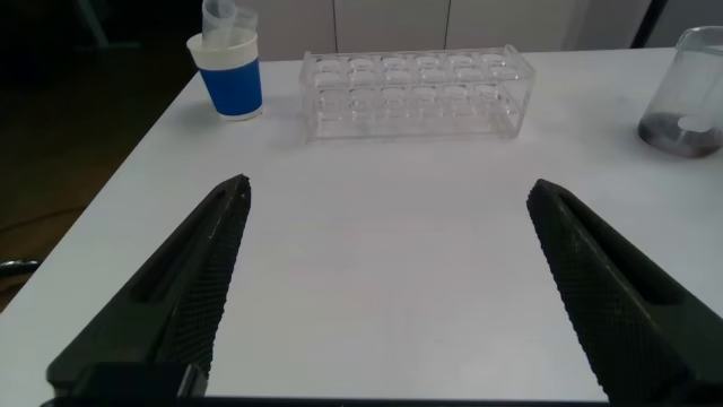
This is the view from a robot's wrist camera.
The scene depth at the spot at <129, 66> is 2.62 meters.
The z-distance from the camera to the spot at <373, 85> is 0.37 meters.
The camera is separated from the spot at <278, 42> by 1.24 meters.
Relative to the spot at <311, 25>, the spot at <140, 41> is further back by 1.72 meters.
From the look of it, the spot at <185, 294> is 0.07 meters from the camera.
